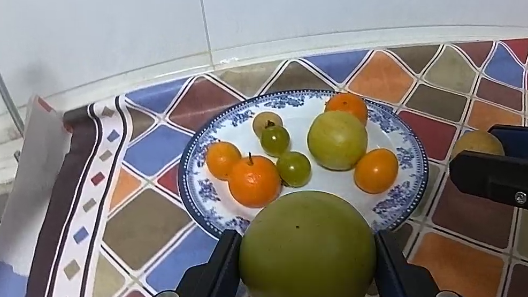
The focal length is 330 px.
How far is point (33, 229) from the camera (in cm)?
23.4
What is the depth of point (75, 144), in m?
0.330
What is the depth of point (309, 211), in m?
0.103
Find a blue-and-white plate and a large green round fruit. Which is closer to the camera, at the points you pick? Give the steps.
Blue-and-white plate: pixel (207, 199), depth: about 25.2 cm
Large green round fruit: pixel (308, 249), depth: about 9.6 cm
Compare the depths: 9.6 < 25.2
Closer: large green round fruit
